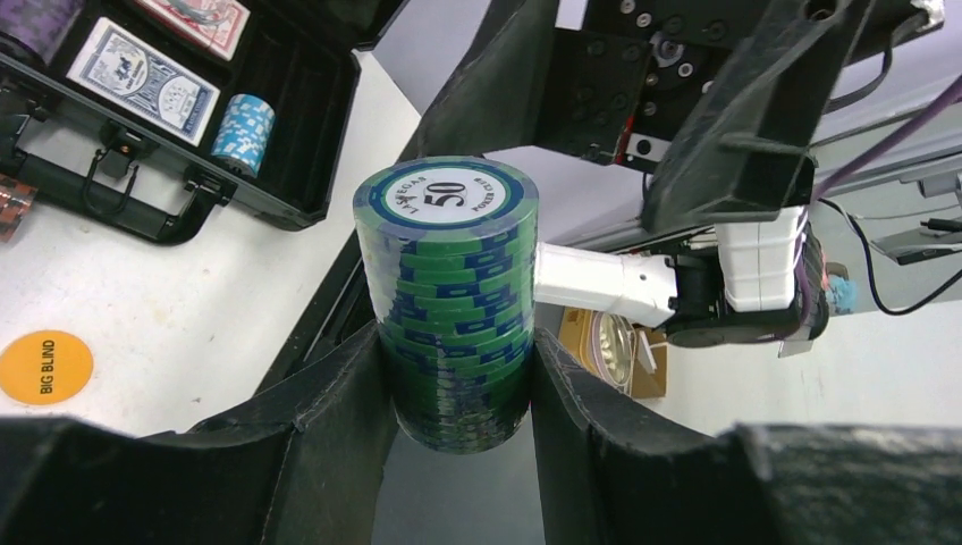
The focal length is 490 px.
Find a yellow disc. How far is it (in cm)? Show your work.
Position in the image: (48, 360)
Edges: (46, 330), (46, 404)
Apparent size = 404 - 330 = 74 px
Real size ≈ 4.8 cm
Distance from the camera = focal length · real size / apparent size = 490 · 4.8 / 74 = 31.8 cm
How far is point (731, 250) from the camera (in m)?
0.385
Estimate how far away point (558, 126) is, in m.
0.212
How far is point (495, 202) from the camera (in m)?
0.102
